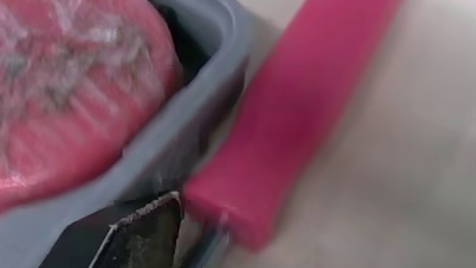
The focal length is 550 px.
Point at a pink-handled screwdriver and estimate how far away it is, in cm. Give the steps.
Location: (301, 81)
Endpoints: (244, 93), (324, 138)
Size in pixels = √((324 - 244)² + (138 - 93)²) = 92 px
Real size ≈ 2.0 cm
Distance from the camera = focal length × real size / size in pixels = 550 × 2.0 / 92 = 12.0 cm
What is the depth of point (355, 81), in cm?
12.8
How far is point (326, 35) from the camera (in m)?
0.129
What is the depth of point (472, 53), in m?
0.151
